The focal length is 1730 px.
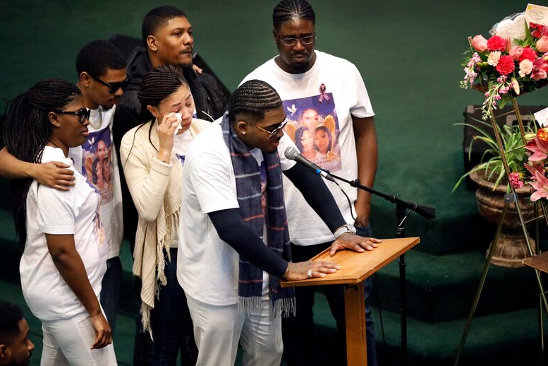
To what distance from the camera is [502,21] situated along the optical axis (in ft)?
23.4

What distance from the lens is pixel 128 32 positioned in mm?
14291

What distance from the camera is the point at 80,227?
620 cm

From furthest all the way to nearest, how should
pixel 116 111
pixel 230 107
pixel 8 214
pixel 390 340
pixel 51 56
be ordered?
1. pixel 51 56
2. pixel 8 214
3. pixel 390 340
4. pixel 116 111
5. pixel 230 107

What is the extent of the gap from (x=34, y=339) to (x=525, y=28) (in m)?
3.74

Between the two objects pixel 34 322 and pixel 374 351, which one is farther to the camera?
pixel 34 322

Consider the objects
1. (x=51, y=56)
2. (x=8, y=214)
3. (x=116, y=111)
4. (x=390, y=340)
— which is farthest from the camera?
(x=51, y=56)

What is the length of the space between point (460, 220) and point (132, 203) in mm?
2694

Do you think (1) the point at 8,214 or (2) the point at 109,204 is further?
(1) the point at 8,214

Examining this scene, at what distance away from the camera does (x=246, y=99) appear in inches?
230

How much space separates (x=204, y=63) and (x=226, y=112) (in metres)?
3.32

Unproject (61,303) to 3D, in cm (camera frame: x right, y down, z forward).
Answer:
(-75, 42, 610)

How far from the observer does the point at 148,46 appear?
754 cm

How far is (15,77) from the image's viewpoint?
13.1m

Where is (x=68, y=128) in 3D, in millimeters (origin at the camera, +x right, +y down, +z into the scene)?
(-738, -196, 6185)

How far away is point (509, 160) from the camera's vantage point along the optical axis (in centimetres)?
873

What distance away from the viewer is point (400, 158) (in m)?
10.5

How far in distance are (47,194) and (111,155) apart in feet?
3.69

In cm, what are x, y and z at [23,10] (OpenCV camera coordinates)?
(-233, -160, 1603)

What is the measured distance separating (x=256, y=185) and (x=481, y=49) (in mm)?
1374

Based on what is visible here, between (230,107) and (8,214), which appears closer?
(230,107)

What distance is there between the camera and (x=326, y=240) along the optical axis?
7.16 metres

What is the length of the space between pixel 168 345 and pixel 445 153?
390 centimetres
